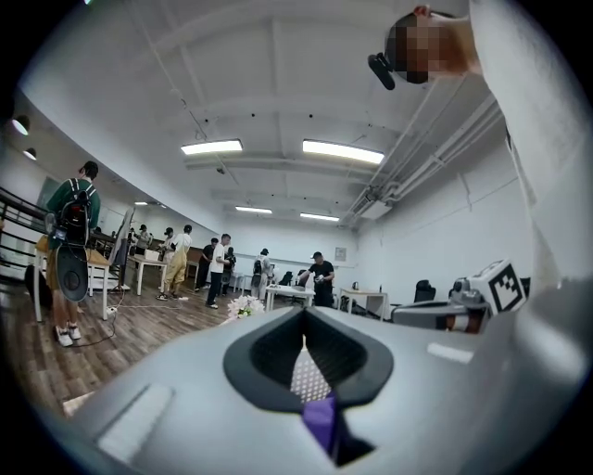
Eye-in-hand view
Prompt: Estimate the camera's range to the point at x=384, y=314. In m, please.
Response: About 2.78 metres.

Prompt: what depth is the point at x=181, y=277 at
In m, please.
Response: About 2.57 metres.

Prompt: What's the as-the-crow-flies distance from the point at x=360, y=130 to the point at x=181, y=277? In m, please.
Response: About 4.75 metres.

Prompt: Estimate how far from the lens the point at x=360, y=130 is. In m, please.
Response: About 2.00 metres.

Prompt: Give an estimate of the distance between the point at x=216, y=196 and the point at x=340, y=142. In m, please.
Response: About 4.16 metres.

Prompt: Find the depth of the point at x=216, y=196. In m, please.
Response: About 4.32 metres.

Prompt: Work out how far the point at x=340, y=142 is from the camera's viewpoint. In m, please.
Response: About 2.34 metres.

